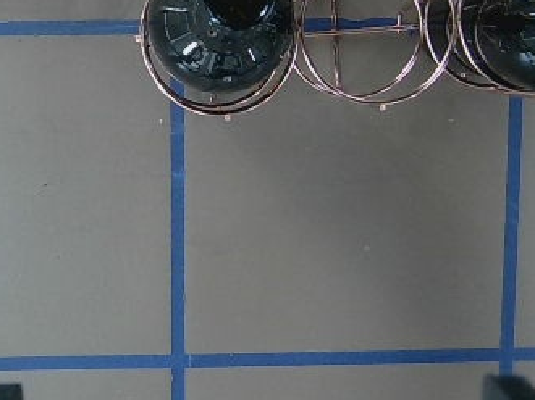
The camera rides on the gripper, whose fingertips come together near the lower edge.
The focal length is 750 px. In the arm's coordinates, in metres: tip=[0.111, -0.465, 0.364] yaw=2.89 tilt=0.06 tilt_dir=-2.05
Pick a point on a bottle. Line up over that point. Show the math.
Bottle: pixel (219, 7)
Spot straight below the gripper: (204, 184)
Gap right in the image ≈ 0.000 m
Gap up in the image ≈ 0.094 m
Image right, in the arm's axes = (cos(yaw), sin(yaw)) = (cos(2.89), sin(2.89)) = (-0.969, 0.249)
Image up, in the arm's axes = (-sin(yaw), cos(yaw)) = (-0.249, -0.969)
Move = gap right × image right + gap up × image up = 0.000 × (-0.969, 0.249) + 0.094 × (-0.249, -0.969) = (-0.023, -0.091) m
New position = tip + move = (0.111, -0.465) + (-0.023, -0.091) = (0.088, -0.556) m
Length of the move = √((-0.023)² + (-0.091)²) = 0.094 m
Lined up to begin with (within 0.02 m)? 0.094 ≥ 0.02, so no
